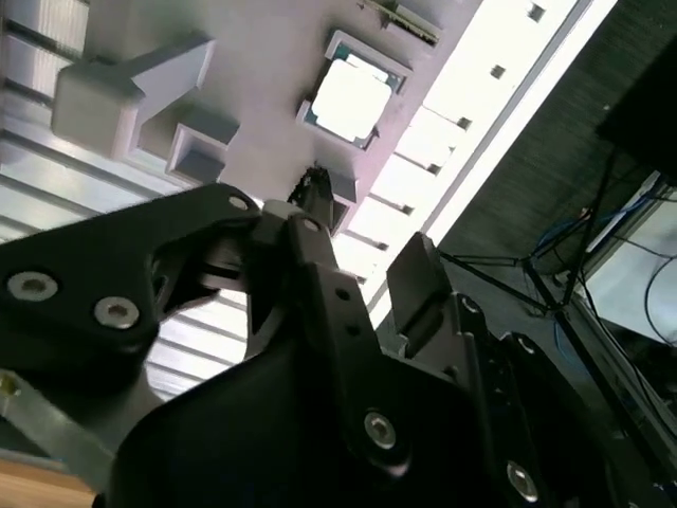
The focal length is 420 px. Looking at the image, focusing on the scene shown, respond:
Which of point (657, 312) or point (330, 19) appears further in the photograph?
point (657, 312)

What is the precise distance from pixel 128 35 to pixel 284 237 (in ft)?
0.788

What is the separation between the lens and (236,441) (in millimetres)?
60

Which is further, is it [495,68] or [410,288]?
[495,68]

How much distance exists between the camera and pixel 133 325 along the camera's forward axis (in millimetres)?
67

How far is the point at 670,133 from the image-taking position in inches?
39.66

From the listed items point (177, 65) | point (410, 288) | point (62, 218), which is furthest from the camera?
point (62, 218)

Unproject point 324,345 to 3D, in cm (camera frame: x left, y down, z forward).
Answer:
(0.2, 1.7, 7.7)

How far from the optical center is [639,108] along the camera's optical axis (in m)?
1.070

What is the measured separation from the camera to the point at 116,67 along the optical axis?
171mm

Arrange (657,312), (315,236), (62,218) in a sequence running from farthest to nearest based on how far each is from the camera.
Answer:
(657,312) > (62,218) > (315,236)

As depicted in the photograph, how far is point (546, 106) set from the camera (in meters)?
1.109

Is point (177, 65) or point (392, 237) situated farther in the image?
point (392, 237)

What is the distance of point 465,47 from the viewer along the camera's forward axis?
27.6cm

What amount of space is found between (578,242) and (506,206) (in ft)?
0.817

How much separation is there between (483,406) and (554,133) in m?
1.268

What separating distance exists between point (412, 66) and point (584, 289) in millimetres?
1175

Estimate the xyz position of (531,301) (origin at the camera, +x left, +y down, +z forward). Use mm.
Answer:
(-505, 131, 1085)

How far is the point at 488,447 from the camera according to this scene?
0.233ft

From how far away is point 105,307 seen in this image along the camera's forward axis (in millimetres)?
67

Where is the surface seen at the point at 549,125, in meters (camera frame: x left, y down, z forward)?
(-0.582, -0.343, 1.139)

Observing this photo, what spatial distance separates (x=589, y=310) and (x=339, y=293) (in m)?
1.157
